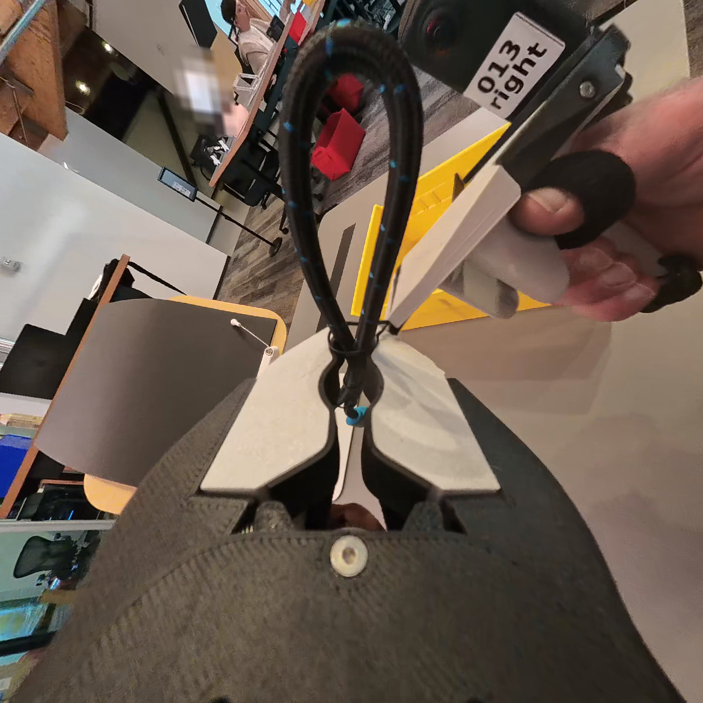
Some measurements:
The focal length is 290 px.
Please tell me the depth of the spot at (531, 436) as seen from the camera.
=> ~31.7 cm
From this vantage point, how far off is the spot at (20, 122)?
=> ~465.9 cm
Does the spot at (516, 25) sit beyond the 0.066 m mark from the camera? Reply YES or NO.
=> YES
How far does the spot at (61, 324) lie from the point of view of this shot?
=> ~347.7 cm
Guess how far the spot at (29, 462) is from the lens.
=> ~119.9 cm
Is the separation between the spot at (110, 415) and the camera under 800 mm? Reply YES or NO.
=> YES
